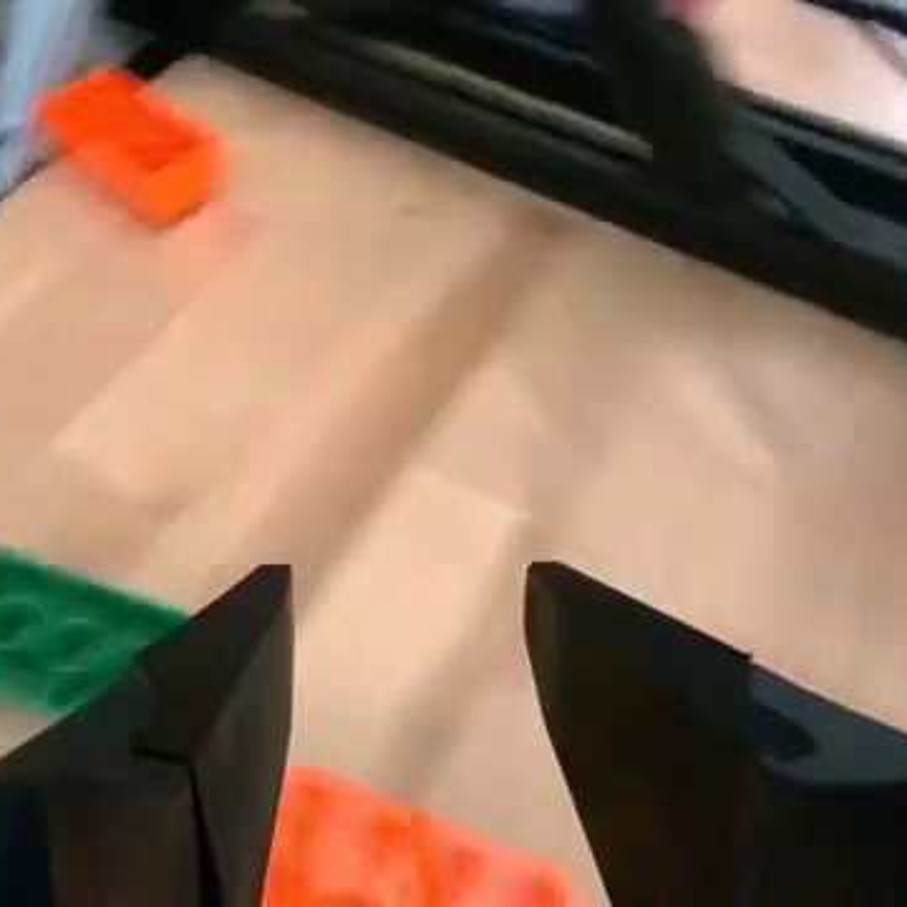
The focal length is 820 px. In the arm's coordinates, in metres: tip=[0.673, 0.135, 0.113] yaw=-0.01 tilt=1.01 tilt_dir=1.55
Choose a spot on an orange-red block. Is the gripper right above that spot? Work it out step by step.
Orange-red block: at (391, 845)
Spot straight below the gripper: (378, 785)
Offset right in the picture ≈ 0.002 m
Offset up in the picture ≈ -0.012 m
Picture right, in the arm's axes = (cos(yaw), sin(yaw)) = (cos(-0.01), sin(-0.01)) = (1.000, -0.010)
Picture up, in the arm's axes = (-sin(yaw), cos(yaw)) = (0.010, 1.000)
Move = offset right × picture right + offset up × picture up = 0.002 × (1.000, -0.010) + (-0.012) × (0.010, 1.000) = (0.002, -0.012) m
Goal = tip + move = (0.673, 0.135) + (0.002, -0.012) = (0.675, 0.123) m
Distance to move = √(0.002² + (-0.012)²) = 0.012 m
Lined up (within 0.02 m)? 0.012 < 0.02, so yes
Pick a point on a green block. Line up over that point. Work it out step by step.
Green block: at (49, 628)
Spot straight below the gripper: (378, 785)
Offset right in the picture ≈ -0.076 m
Offset up in the picture ≈ 0.031 m
Picture right, in the arm's axes = (cos(yaw), sin(yaw)) = (cos(-0.01), sin(-0.01)) = (1.000, -0.010)
Picture up, in the arm's axes = (-sin(yaw), cos(yaw)) = (0.010, 1.000)
Move = offset right × picture right + offset up × picture up = -0.076 × (1.000, -0.010) + 0.031 × (0.010, 1.000) = (-0.076, 0.032) m
Goal = tip + move = (0.673, 0.135) + (-0.076, 0.032) = (0.597, 0.167) m
Distance to move = √((-0.076)² + 0.032²) = 0.082 m
Already lined up (within 0.02 m)? 0.082 ≥ 0.02, so no
